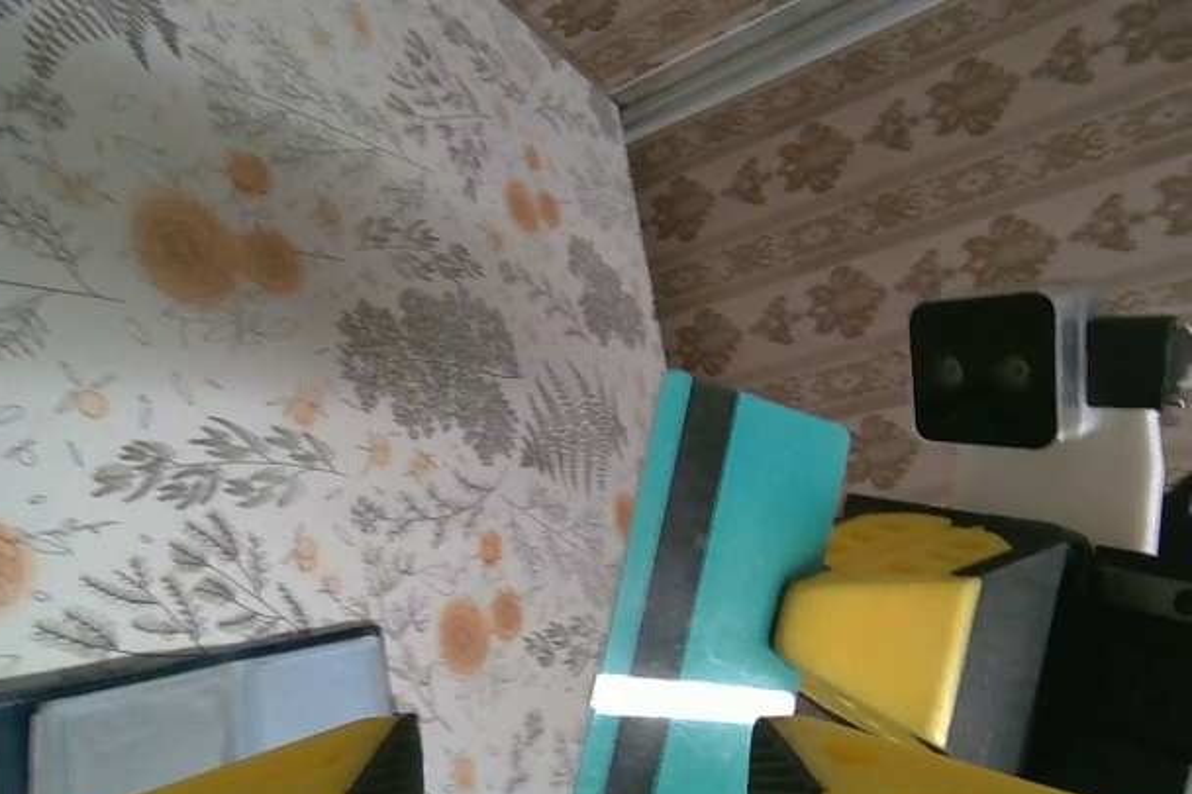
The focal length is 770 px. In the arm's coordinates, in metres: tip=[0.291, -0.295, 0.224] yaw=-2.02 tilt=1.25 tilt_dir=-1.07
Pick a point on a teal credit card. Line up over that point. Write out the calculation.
Teal credit card: pixel (742, 485)
Where the gripper would land: left of the image
Gap right in the image ~ 0.045 m
Gap up in the image ~ 0.049 m
Image right, in the arm's axes = (cos(yaw), sin(yaw)) = (cos(-2.02), sin(-2.02)) = (-0.434, -0.901)
Image up, in the arm's axes = (-sin(yaw), cos(yaw)) = (0.901, -0.434)
Move = gap right * image right + gap up * image up = 0.045 * (-0.434, -0.901) + 0.049 * (0.901, -0.434) = (0.025, -0.062) m
Goal = tip + move = (0.291, -0.295) + (0.025, -0.062) = (0.316, -0.357) m
Length of the move = sqrt(0.025**2 + (-0.062)**2) = 0.067 m
Lined up to begin with (within 0.02 m)? 0.067 >= 0.02, so no
